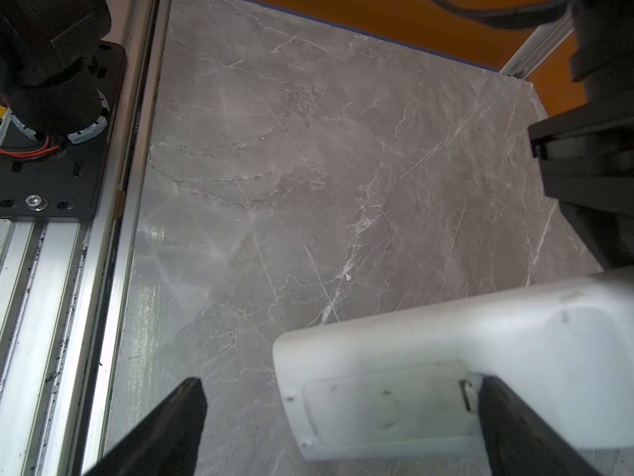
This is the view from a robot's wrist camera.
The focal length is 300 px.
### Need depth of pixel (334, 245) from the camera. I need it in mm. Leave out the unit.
333

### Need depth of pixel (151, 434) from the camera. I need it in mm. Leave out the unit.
78

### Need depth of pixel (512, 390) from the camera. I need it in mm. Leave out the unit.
81

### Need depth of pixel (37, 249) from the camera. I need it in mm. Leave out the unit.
268

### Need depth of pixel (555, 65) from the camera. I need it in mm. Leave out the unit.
581

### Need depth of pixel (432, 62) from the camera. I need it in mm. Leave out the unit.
529

